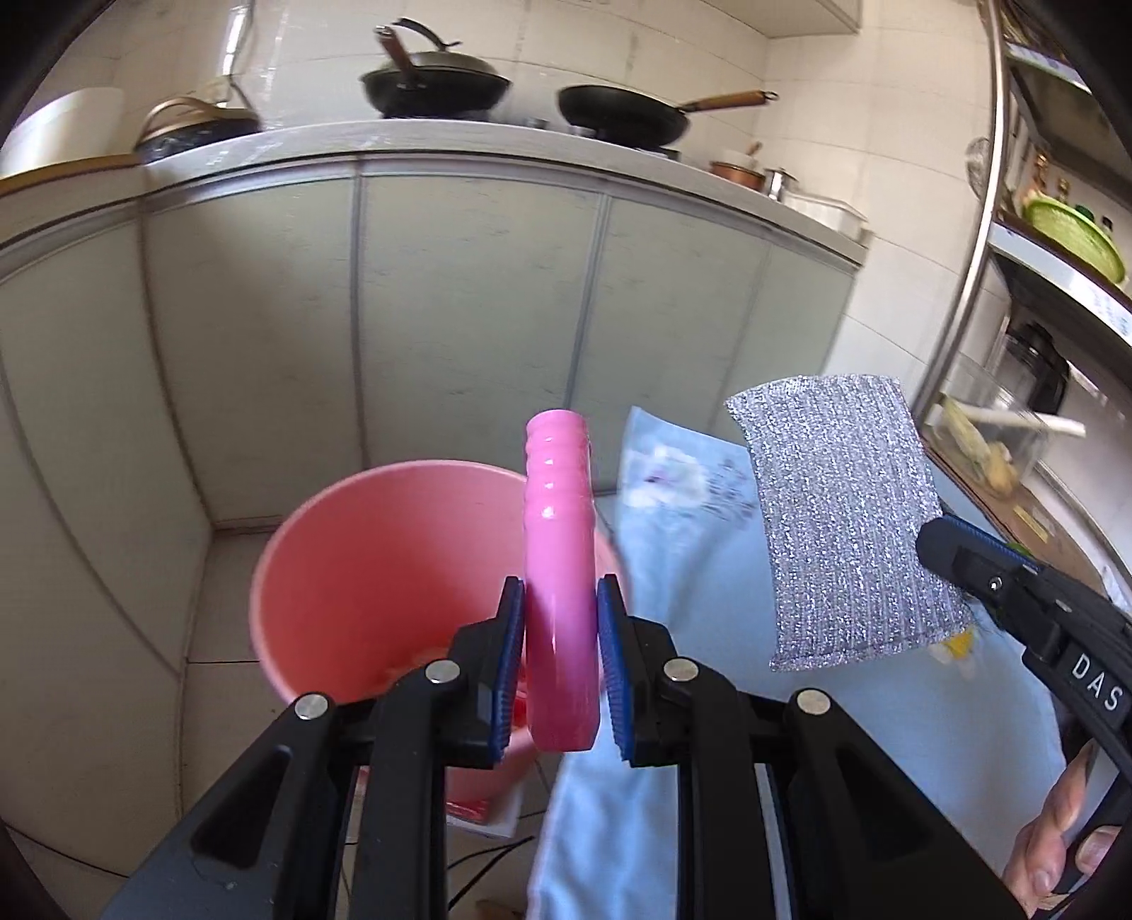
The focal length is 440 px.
ok so the pink bin and the pink plastic bottle, which one is further away from the camera in this shot
The pink bin.
What's the grasp width for the pink plastic bottle?
2.0 cm.
